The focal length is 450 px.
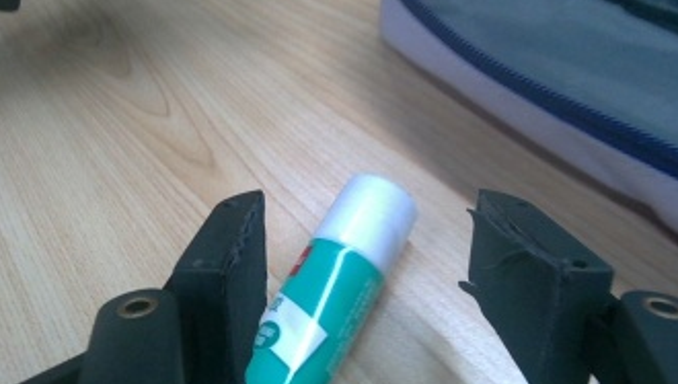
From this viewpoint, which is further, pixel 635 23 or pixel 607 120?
pixel 635 23

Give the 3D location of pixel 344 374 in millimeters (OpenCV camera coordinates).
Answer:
(1, 53, 128)

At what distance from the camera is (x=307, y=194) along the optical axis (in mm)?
165

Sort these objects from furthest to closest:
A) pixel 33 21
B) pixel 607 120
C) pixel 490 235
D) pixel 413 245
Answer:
pixel 33 21
pixel 413 245
pixel 607 120
pixel 490 235

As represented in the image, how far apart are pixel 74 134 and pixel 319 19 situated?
12.7 cm

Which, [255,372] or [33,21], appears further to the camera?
[33,21]

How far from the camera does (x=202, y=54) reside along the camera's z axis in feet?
0.72

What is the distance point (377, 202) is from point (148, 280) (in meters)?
0.08

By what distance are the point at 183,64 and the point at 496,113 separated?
147 mm

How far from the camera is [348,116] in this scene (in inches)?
7.34

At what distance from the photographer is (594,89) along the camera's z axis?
17.4cm

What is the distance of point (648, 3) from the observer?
194 mm

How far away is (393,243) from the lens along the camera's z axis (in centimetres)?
13.5

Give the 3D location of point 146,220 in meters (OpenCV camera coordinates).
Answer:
(-0.071, 0.011, 0.164)

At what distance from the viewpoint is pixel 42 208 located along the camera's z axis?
172 mm

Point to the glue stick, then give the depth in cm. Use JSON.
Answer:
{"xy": [329, 313], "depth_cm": 12.0}

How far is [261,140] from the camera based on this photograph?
18.3cm

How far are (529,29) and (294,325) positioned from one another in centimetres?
16.4
